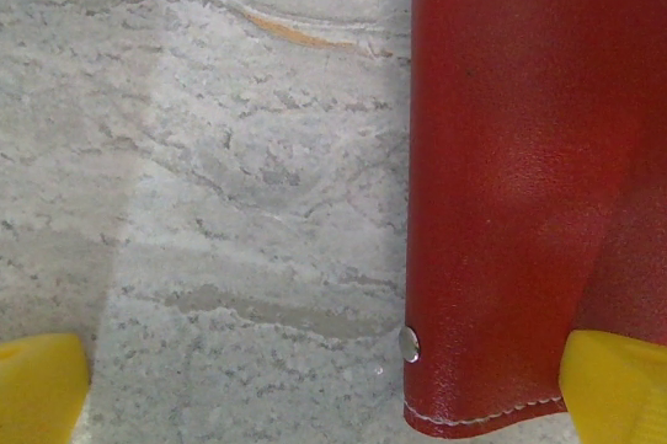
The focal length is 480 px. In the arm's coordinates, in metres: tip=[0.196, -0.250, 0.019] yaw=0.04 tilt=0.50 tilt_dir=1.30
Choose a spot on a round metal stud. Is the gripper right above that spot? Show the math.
Round metal stud: at (407, 338)
Going straight down, the gripper lands at: (315, 346)
Offset right in the image ≈ 0.017 m
Offset up in the image ≈ 0.004 m
Image right, in the arm's axes = (cos(yaw), sin(yaw)) = (cos(0.04), sin(0.04)) = (0.999, 0.040)
Image up, in the arm's axes = (-sin(yaw), cos(yaw)) = (-0.040, 0.999)
Move = offset right · image right + offset up · image up = 0.017 · (0.999, 0.040) + 0.004 · (-0.040, 0.999) = (0.017, 0.005) m
Goal = tip + move = (0.196, -0.250) + (0.017, 0.005) = (0.213, -0.245) m
Distance to move = √(0.017² + 0.005²) = 0.018 m
Lined up (within 0.02 m)? 0.018 < 0.02, so yes
